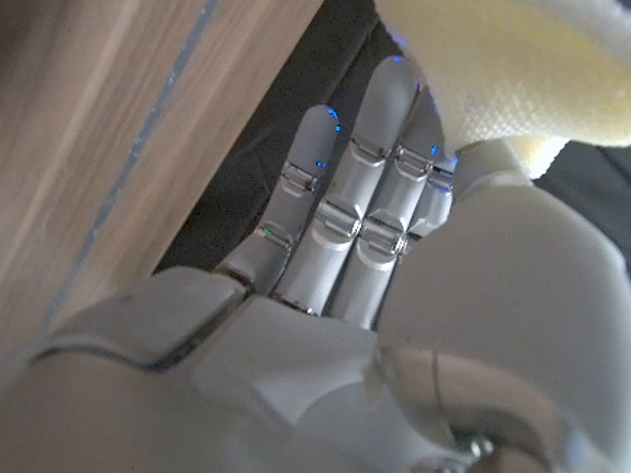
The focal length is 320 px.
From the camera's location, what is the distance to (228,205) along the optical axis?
0.643m

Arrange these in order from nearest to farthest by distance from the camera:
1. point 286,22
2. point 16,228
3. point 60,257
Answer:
point 16,228 → point 60,257 → point 286,22

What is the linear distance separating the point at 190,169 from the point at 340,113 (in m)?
0.240

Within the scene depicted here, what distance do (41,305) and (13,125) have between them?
9.81 inches

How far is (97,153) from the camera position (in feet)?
0.986

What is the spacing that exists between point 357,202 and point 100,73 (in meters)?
0.221

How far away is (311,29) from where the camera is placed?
0.502 metres

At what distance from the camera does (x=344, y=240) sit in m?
0.115

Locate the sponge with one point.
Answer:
(553, 71)

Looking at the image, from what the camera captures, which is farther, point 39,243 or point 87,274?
point 87,274

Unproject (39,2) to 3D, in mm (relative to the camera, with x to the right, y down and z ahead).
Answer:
(-130, -104, 183)

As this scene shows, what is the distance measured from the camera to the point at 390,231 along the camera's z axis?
115 millimetres

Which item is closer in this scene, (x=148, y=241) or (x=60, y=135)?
(x=60, y=135)

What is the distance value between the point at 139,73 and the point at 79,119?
5.4 cm

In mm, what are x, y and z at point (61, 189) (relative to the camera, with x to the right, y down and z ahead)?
(-196, -34, 295)

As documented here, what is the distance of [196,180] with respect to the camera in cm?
55.0

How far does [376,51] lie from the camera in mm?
490

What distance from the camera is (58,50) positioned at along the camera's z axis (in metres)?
0.209
